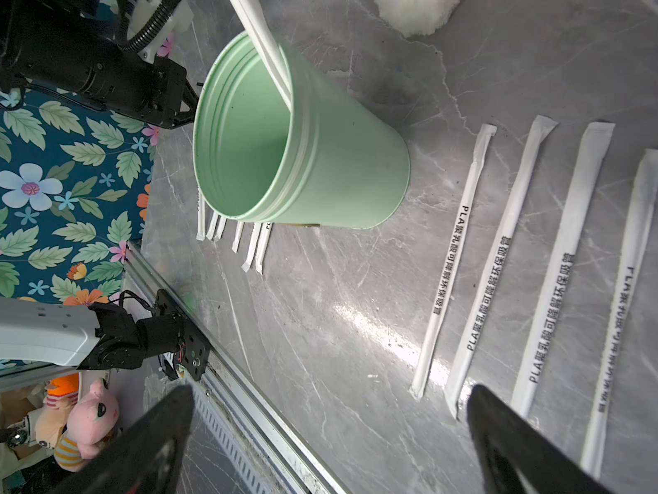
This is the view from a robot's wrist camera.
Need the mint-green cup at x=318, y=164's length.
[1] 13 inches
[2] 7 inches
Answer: 2
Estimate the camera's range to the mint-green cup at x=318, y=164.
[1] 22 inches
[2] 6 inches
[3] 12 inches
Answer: 2
